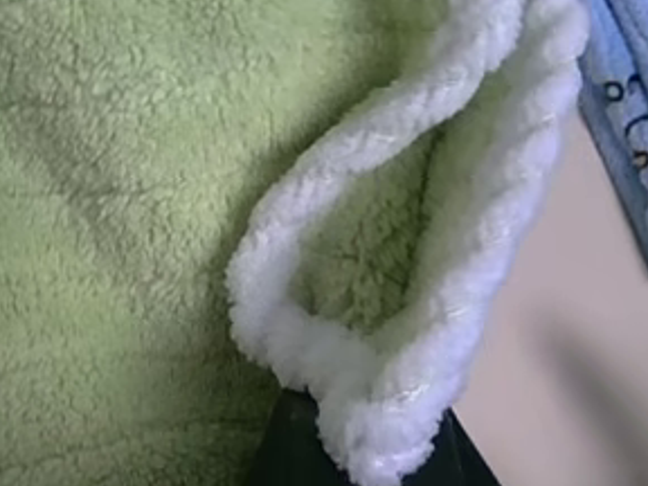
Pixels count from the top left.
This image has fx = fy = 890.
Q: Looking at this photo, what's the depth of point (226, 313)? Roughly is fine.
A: 11 centimetres
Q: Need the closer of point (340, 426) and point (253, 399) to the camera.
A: point (340, 426)
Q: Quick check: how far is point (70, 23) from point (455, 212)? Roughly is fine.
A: 5 centimetres
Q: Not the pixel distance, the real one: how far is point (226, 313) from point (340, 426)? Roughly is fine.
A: 3 centimetres
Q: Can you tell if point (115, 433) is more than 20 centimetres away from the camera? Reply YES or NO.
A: NO
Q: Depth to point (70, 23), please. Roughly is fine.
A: 10 centimetres
